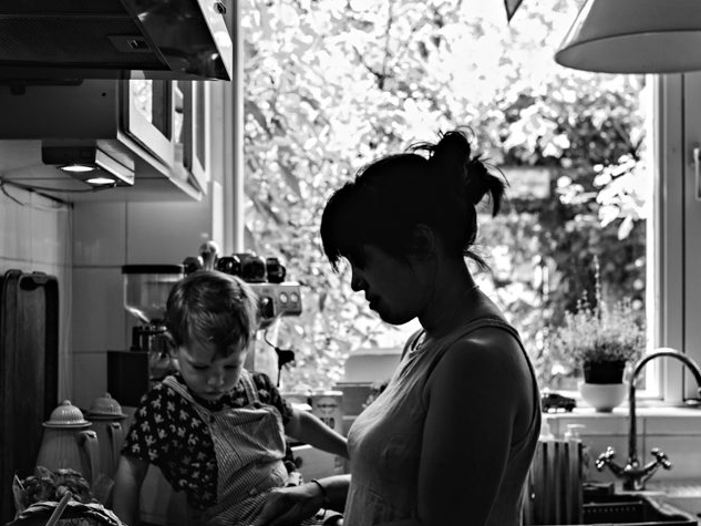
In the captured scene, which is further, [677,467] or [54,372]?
[677,467]

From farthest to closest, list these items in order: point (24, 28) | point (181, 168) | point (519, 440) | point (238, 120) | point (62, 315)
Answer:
point (238, 120), point (62, 315), point (181, 168), point (519, 440), point (24, 28)

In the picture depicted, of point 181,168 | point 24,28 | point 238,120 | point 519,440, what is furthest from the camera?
point 238,120

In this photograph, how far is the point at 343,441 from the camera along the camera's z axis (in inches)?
86.9

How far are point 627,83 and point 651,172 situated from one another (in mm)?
267

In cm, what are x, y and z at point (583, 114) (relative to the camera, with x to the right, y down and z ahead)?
(64, -41, 322)

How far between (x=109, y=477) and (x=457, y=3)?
176 cm

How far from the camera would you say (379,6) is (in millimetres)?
3196

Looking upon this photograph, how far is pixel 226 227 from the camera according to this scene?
293cm

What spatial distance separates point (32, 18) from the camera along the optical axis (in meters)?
1.10

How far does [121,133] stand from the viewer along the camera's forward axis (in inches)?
57.5

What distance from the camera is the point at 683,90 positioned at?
309cm

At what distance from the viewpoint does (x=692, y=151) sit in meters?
3.09

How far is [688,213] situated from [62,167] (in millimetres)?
1976

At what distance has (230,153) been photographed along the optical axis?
9.71ft

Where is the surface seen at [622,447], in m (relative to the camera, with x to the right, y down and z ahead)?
(0.67, 0.46, 2.84)

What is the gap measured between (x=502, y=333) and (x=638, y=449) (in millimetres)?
1585

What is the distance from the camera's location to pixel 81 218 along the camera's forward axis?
8.55 ft

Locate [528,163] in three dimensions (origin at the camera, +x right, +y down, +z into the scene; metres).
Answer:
(0.51, -0.29, 3.33)

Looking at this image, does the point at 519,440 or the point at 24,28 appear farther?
the point at 519,440

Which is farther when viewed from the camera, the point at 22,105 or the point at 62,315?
the point at 62,315

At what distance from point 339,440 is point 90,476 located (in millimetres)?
515

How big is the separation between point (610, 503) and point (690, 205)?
91cm
